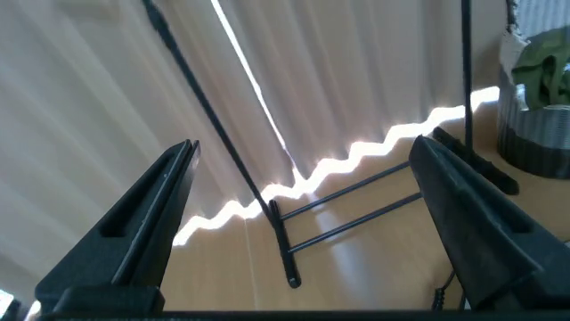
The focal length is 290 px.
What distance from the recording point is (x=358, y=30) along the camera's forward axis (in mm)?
1010

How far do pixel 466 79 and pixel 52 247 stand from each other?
177.1 centimetres

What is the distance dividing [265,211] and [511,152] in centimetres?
87.3

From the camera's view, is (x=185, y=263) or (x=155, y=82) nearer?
(x=155, y=82)

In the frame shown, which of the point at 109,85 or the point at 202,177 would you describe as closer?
the point at 109,85

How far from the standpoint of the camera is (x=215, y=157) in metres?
1.196

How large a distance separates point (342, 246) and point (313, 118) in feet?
1.692

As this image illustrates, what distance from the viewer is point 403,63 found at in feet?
3.685

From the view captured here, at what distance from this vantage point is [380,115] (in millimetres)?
1224

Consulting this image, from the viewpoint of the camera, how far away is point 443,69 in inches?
46.12

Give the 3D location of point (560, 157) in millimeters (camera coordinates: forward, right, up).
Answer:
(846, 822, 16)

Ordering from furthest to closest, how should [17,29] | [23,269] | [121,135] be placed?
1. [23,269]
2. [121,135]
3. [17,29]

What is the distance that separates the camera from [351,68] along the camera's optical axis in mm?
1098

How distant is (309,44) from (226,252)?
866mm

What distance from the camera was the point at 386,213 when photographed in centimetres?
105.1

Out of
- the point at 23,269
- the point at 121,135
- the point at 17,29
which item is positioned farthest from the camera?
the point at 23,269

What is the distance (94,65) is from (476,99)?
1.469 metres

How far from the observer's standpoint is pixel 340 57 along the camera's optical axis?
1.082 m

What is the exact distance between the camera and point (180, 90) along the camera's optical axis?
101.8cm

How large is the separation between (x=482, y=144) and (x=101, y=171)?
1.488 meters

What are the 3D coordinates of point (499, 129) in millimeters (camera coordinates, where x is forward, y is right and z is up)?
(1043, 792, 120)

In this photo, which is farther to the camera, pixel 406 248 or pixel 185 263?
pixel 185 263

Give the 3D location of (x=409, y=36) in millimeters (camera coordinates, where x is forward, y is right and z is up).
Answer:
(1061, 472, 466)
